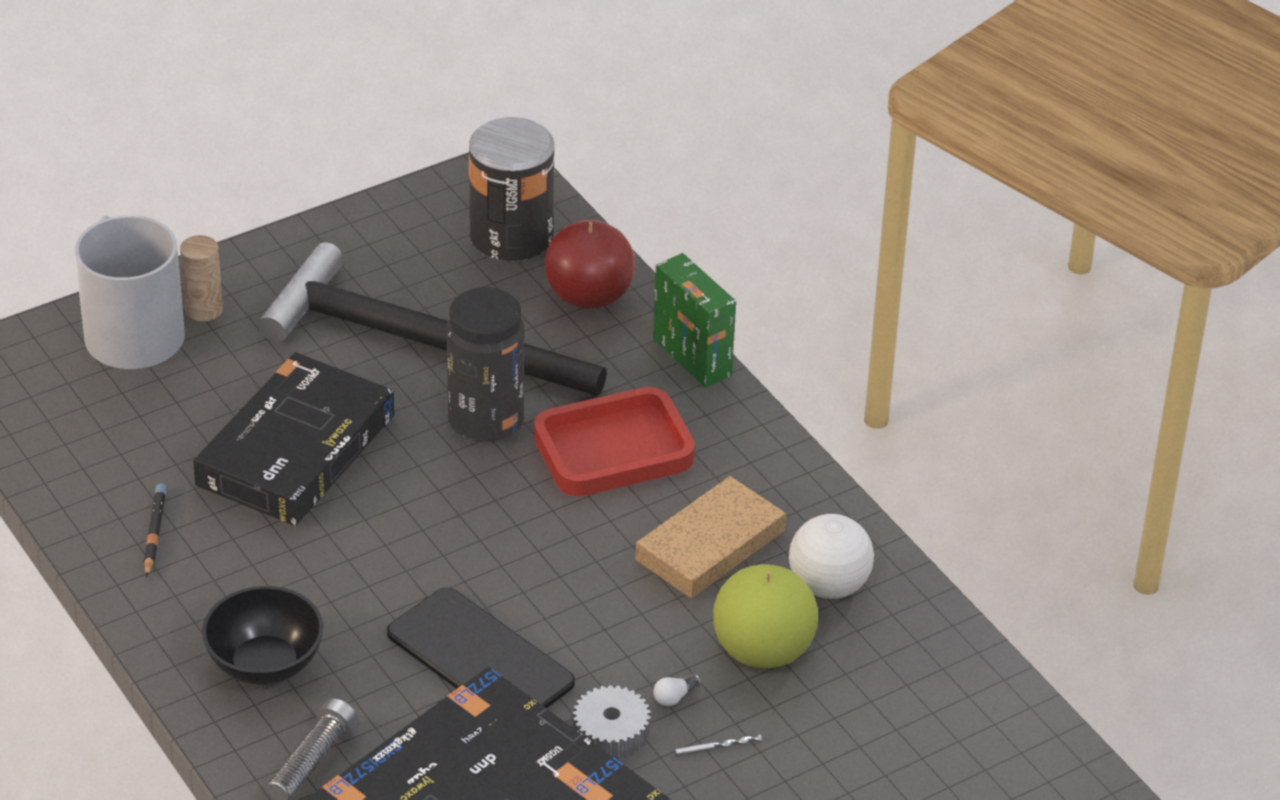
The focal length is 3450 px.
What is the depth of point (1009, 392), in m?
3.960
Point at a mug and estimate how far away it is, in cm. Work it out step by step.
Location: (130, 291)
Opposite edges: (123, 216), (136, 368)
Size in pixels = √((136 − 123)² + (368 − 216)²) = 153 px
True size ≈ 12.9 cm
Depth = focal length × true size ÷ size in pixels = 3450 × 12.9 ÷ 153 = 290.9 cm
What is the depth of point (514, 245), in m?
3.015
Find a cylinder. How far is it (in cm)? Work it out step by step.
Location: (201, 278)
Opposite edges: (198, 235), (204, 320)
Size in pixels = √((204 − 198)² + (320 − 235)²) = 85 px
True size ≈ 7.6 cm
Depth = focal length × true size ÷ size in pixels = 3450 × 7.6 ÷ 85 = 308.5 cm
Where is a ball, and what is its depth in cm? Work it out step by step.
Location: (832, 555)
Opposite edges: (805, 523), (860, 586)
Size in pixels = √((860 − 805)² + (586 − 523)²) = 84 px
True size ≈ 6.6 cm
Depth = focal length × true size ÷ size in pixels = 3450 × 6.6 ÷ 84 = 271.1 cm
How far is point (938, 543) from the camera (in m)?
3.773
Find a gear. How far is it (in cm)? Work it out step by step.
Location: (613, 720)
Opposite edges: (585, 696), (647, 740)
Size in pixels = √((647 − 585)² + (740 − 696)²) = 76 px
True size ≈ 5.9 cm
Depth = focal length × true size ÷ size in pixels = 3450 × 5.9 ÷ 76 = 267.8 cm
